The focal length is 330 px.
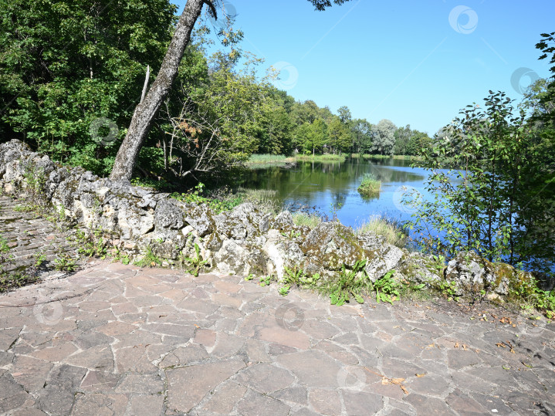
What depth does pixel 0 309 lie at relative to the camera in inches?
150

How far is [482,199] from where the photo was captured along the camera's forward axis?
593 cm

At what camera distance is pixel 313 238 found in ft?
17.0

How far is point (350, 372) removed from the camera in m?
3.11

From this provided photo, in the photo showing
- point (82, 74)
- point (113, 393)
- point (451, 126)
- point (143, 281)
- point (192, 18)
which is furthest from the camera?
point (82, 74)

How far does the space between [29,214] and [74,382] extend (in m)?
6.04

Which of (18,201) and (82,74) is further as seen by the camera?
(82,74)

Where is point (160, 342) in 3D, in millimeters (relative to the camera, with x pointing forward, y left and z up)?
(3387, 1212, -1386)

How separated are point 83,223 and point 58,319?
337 cm

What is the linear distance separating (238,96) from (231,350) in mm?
15273

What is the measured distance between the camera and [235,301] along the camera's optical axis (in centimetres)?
442

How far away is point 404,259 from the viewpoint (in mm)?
4925

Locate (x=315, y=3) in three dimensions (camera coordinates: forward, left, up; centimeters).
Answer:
(892, -102, 551)

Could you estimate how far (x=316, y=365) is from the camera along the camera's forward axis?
3.19m

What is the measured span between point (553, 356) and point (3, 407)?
5.07m

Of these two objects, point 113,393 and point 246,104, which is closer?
point 113,393

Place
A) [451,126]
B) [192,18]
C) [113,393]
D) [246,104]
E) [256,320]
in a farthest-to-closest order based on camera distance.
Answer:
1. [246,104]
2. [192,18]
3. [451,126]
4. [256,320]
5. [113,393]

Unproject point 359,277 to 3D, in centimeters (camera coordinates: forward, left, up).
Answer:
(491, -121, -103)

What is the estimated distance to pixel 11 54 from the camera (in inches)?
414

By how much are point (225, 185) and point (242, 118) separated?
13.3 ft

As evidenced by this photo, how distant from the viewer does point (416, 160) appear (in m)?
6.53

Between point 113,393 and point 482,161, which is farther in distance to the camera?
point 482,161

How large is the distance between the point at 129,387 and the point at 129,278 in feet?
8.05
